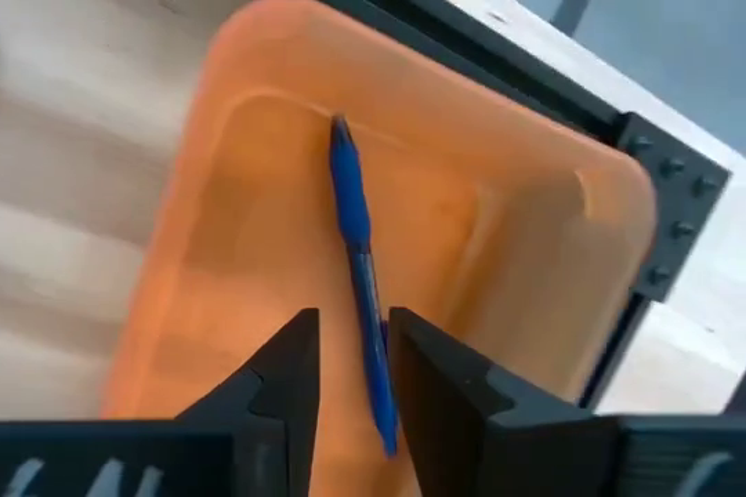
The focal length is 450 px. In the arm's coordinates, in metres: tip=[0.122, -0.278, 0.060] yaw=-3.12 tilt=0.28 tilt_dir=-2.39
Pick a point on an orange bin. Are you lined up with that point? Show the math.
Orange bin: at (511, 206)
Where the gripper would land: (309, 267)
Offset right in the image ≈ 0.082 m
Offset up in the image ≈ 0.022 m
Image right, in the arm's axes = (cos(yaw), sin(yaw)) = (cos(-3.12), sin(-3.12)) = (-1.000, -0.022)
Image up, in the arm's axes = (-sin(yaw), cos(yaw)) = (0.022, -1.000)
Move = offset right · image right + offset up · image up = 0.082 · (-1.000, -0.022) + 0.022 · (0.022, -1.000) = (-0.082, -0.024) m
Target = tip + move = (0.122, -0.278) + (-0.082, -0.024) = (0.040, -0.302) m
Distance to move = √((-0.082)² + (-0.024)²) = 0.085 m
Lined up (within 0.02 m)? 0.085 ≥ 0.02, so no
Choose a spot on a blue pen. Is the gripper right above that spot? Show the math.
Blue pen: at (352, 213)
Where the gripper would land: (309, 267)
Offset right in the image ≈ 0.015 m
Offset up in the image ≈ 0.021 m
Image right, in the arm's axes = (cos(yaw), sin(yaw)) = (cos(-3.12), sin(-3.12)) = (-1.000, -0.022)
Image up, in the arm's axes = (-sin(yaw), cos(yaw)) = (0.022, -1.000)
Move = offset right · image right + offset up · image up = 0.015 · (-1.000, -0.022) + 0.021 · (0.022, -1.000) = (-0.015, -0.021) m
Target = tip + move = (0.122, -0.278) + (-0.015, -0.021) = (0.107, -0.299) m
Distance to move = √((-0.015)² + (-0.021)²) = 0.026 m
Lined up (within 0.02 m)? 0.026 ≥ 0.02, so no
